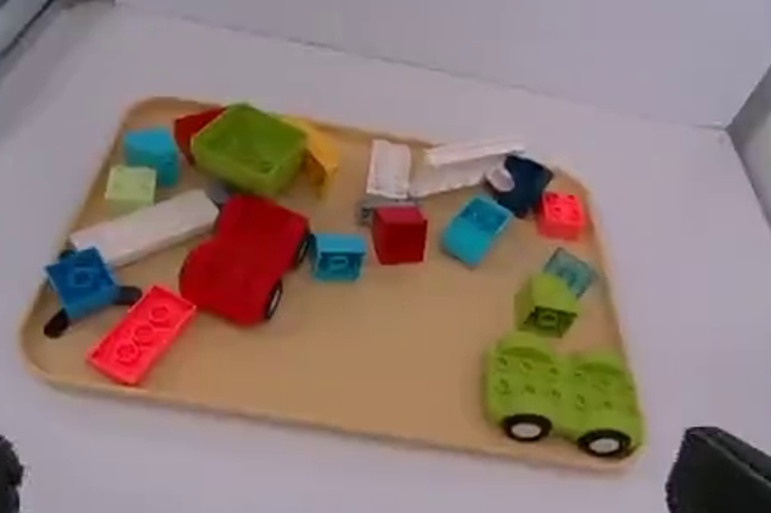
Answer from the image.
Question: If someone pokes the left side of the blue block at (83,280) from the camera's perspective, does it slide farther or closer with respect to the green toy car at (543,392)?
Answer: Closer.

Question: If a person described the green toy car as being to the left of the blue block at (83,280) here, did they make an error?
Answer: Yes.

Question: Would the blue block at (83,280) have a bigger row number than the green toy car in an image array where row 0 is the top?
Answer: No.

